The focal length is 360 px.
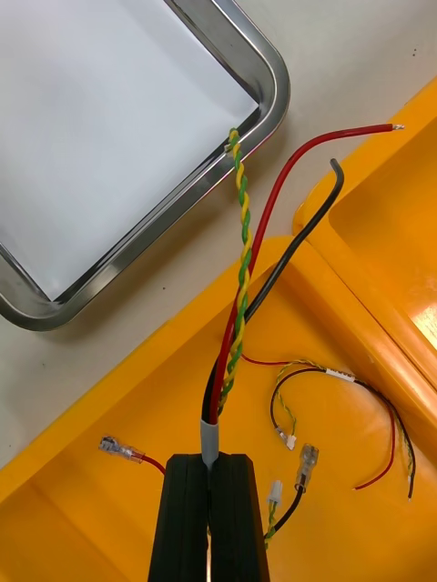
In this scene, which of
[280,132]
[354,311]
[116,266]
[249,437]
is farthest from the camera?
[249,437]

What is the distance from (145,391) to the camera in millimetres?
284

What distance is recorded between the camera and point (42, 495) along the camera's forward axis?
296 mm

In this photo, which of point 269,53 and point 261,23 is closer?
point 269,53

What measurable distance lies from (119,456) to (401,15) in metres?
0.40

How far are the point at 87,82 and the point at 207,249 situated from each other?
150mm

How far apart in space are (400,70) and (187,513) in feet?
1.02

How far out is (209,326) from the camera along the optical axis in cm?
27.7

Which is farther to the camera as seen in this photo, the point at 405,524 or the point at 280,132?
the point at 405,524

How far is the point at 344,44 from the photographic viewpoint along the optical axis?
0.26 meters

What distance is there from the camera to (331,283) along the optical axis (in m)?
0.21

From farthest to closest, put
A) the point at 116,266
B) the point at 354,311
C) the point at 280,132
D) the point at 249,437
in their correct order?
the point at 249,437 → the point at 280,132 → the point at 116,266 → the point at 354,311

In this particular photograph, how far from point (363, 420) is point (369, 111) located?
236 millimetres

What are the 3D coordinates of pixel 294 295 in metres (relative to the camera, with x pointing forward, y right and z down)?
(0.272, 0.063, 0.003)

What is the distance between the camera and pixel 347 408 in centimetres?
28.2

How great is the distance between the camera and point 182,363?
0.921 ft

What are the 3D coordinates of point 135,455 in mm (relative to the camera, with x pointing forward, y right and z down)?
(289, -61, 133)

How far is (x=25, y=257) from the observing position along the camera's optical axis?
27.6cm

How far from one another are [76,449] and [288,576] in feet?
0.68

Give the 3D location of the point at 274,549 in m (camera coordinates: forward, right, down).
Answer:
(0.297, 0.053, 0.217)

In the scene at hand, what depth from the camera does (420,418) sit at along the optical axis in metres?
0.23

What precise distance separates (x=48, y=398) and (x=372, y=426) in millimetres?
263
